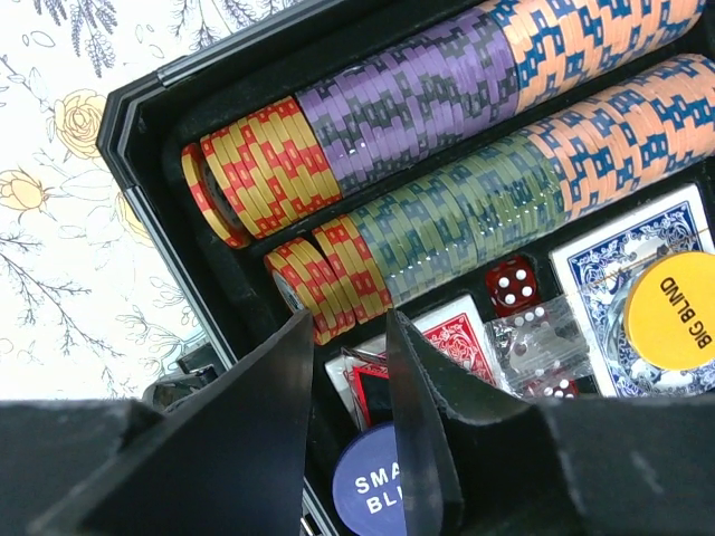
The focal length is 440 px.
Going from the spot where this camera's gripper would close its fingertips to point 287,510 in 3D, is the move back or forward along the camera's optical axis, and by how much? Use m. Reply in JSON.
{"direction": "back", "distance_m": 0.059}

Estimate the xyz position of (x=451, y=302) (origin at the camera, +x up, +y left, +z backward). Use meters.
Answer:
(-0.013, -0.038, -0.175)

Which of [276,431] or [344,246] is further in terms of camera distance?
[344,246]

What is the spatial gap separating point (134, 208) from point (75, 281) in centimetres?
7.7

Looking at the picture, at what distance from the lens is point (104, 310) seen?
18.8 centimetres

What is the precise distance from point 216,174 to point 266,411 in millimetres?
90

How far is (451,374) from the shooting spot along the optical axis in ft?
0.292

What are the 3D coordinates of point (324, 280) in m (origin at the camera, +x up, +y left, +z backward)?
(-0.004, 0.010, -0.148)

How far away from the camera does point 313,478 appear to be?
15.9 cm

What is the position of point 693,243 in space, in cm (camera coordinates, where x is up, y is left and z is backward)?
(1.1, -13.9, -17.8)

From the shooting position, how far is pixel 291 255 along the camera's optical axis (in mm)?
152

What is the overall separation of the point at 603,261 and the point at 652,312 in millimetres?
26

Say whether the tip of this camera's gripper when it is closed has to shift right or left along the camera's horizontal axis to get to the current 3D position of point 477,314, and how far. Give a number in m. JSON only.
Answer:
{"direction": "right", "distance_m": 0.051}

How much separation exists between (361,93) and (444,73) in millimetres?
27

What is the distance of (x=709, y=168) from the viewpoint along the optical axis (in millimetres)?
171

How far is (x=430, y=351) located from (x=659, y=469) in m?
0.072

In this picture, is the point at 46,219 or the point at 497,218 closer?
the point at 497,218

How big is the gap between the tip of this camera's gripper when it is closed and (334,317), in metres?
0.006

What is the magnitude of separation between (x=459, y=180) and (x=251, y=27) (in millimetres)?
81

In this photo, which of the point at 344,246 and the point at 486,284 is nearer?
the point at 344,246

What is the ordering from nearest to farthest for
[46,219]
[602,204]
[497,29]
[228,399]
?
1. [228,399]
2. [497,29]
3. [602,204]
4. [46,219]

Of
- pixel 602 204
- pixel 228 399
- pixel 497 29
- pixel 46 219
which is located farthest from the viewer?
pixel 46 219

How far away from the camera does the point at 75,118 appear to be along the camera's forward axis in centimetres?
17.3

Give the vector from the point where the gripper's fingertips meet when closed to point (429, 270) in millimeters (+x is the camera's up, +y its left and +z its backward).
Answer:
(17, -27, -1)

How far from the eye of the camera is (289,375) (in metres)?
0.091

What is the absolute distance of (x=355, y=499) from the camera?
16.4 centimetres

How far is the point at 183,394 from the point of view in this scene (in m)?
0.163
